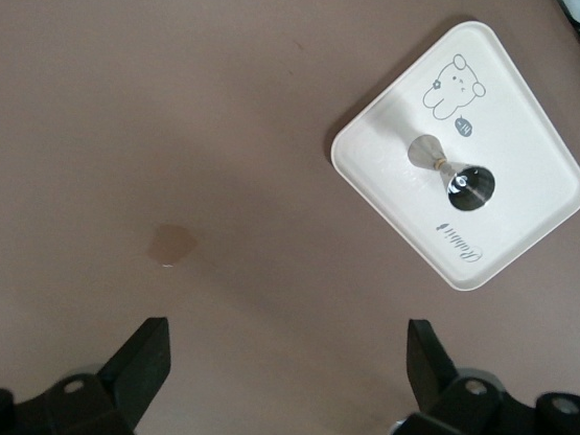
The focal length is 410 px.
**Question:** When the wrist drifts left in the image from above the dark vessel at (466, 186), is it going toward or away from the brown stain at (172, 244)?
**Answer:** Toward.

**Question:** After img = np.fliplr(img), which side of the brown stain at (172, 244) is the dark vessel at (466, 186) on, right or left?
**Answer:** Left.

